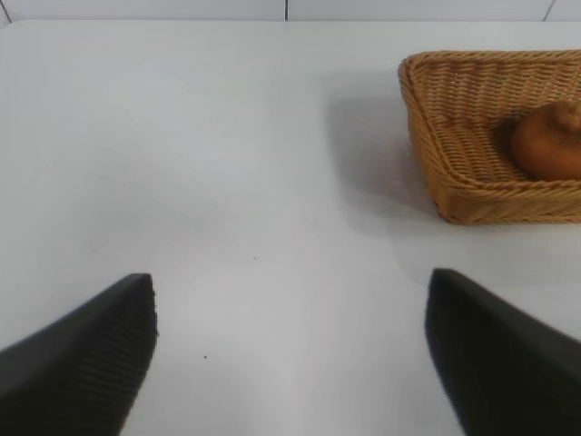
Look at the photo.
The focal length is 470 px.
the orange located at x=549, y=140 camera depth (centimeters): 46.2
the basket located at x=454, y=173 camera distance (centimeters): 39.1
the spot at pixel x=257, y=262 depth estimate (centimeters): 41.4
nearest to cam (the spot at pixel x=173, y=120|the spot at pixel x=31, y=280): spot at pixel x=31, y=280
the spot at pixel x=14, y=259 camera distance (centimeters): 40.7
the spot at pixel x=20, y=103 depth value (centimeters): 54.5
